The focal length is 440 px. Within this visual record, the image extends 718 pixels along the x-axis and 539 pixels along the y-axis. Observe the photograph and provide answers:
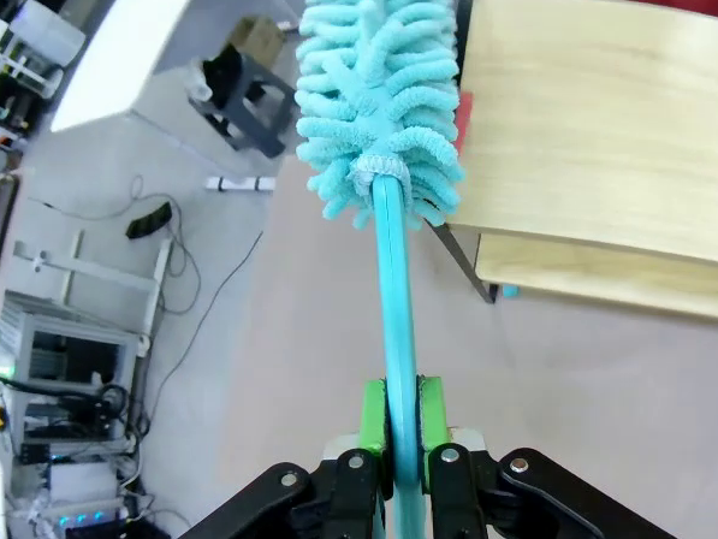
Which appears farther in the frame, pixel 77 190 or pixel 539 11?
pixel 77 190

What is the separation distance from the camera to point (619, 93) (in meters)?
0.234

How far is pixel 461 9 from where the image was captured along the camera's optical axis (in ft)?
0.952

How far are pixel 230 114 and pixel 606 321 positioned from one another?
5.238ft

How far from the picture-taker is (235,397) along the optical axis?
27.58 inches

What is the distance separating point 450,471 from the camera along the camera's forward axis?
95mm

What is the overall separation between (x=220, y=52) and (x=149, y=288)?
1148 millimetres

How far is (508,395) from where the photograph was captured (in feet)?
1.764

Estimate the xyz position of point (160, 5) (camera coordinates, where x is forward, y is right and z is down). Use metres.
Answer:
(1.171, -0.672, -0.885)

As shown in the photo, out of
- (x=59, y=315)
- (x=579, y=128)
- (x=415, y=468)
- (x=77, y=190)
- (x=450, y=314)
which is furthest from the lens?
(x=77, y=190)

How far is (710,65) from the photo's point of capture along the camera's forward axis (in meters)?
0.209

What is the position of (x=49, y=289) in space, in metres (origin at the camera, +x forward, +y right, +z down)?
(2.448, -2.104, 0.120)

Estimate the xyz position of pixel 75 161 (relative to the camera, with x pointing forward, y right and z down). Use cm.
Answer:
(277.1, -216.6, -82.7)

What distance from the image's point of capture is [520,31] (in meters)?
0.272

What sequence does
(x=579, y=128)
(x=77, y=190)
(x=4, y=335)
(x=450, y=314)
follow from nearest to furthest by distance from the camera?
(x=579, y=128) < (x=450, y=314) < (x=4, y=335) < (x=77, y=190)

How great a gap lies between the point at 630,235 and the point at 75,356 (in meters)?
2.273

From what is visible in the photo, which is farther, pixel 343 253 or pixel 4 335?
pixel 4 335

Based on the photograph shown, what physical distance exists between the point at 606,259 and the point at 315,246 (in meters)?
0.447

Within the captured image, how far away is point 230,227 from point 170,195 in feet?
1.702

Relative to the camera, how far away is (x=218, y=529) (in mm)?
79

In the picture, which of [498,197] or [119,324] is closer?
[498,197]

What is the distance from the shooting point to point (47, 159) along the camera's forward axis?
306.4 centimetres

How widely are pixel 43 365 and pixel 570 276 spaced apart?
7.381ft
